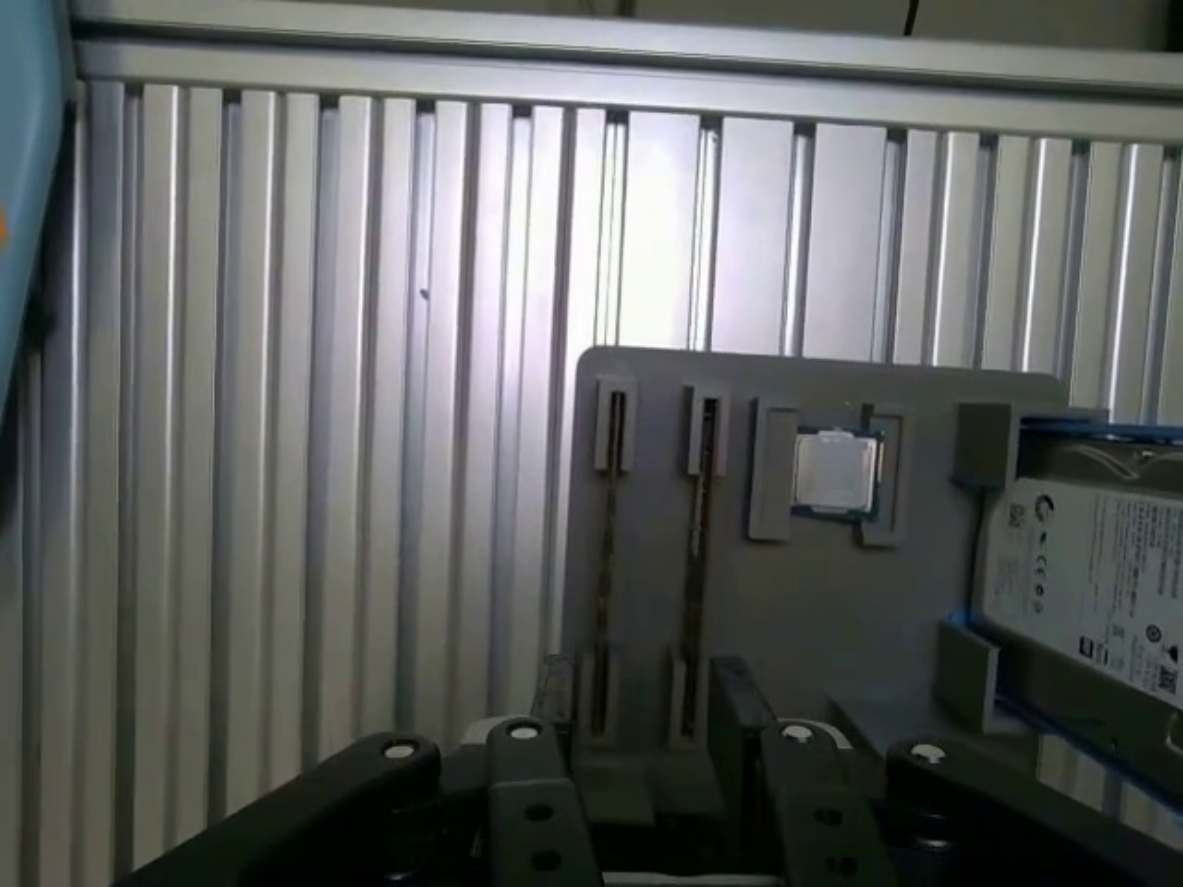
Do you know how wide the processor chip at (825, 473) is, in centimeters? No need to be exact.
About 3 cm.

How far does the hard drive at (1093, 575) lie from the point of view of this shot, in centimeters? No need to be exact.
About 24 cm.

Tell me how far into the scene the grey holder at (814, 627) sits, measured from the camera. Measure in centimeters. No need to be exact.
About 31 cm.

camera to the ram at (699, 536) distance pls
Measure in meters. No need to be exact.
About 0.30 m.

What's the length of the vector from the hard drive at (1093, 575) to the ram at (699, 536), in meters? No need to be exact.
About 0.14 m.

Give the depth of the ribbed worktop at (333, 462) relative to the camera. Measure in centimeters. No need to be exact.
About 31 cm.

